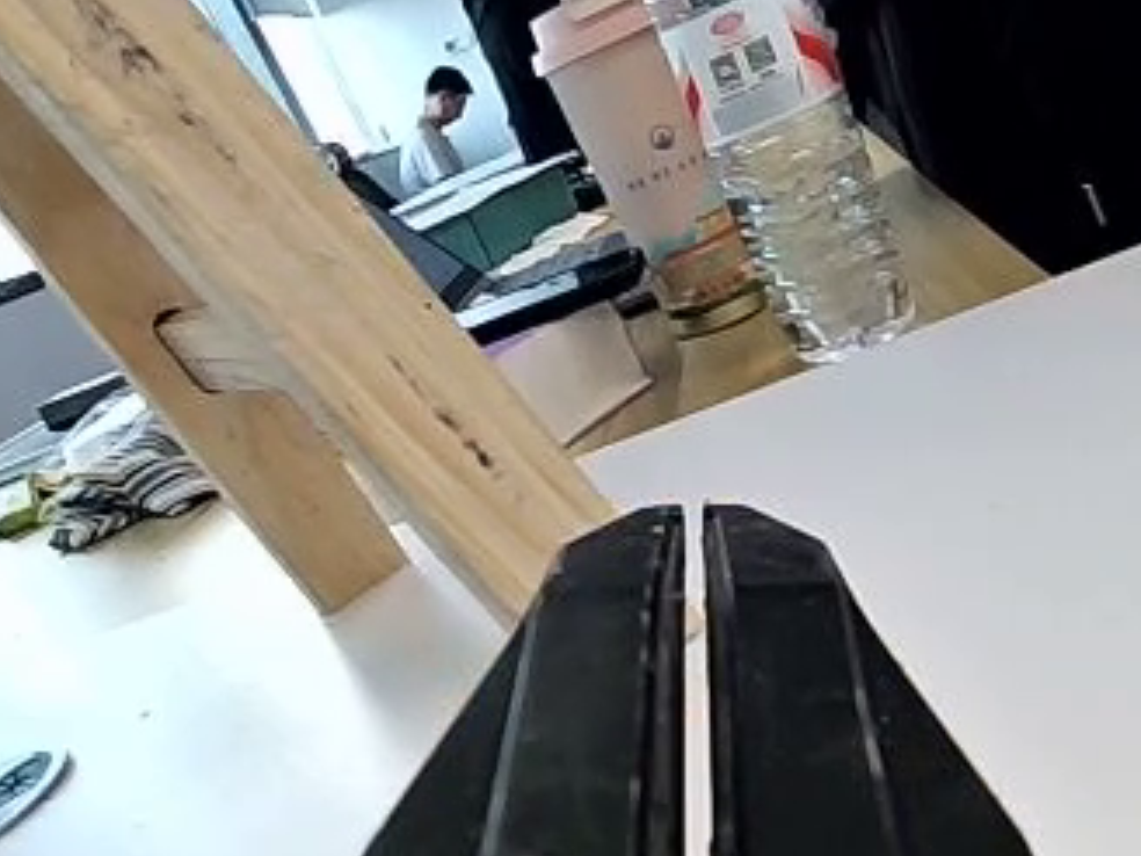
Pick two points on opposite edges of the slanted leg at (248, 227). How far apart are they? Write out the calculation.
True span ≈ 4.0 cm
Opposite edges: (190, 280), (322, 161)
Apparent span = sqrt((322 - 190)^2 + (280 - 161)^2) = 178 px
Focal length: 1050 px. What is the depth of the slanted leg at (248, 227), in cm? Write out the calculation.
Distance from the camera = focal length * true span / apparent span = 1050 * 4.0 / 178 = 23.6 cm
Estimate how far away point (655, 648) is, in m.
0.072
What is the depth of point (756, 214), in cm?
45.1
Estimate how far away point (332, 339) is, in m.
0.225
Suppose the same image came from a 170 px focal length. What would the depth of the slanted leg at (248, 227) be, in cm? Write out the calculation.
Distance from the camera = focal length * true span / apparent span = 170 * 4.0 / 178 = 3.8 cm
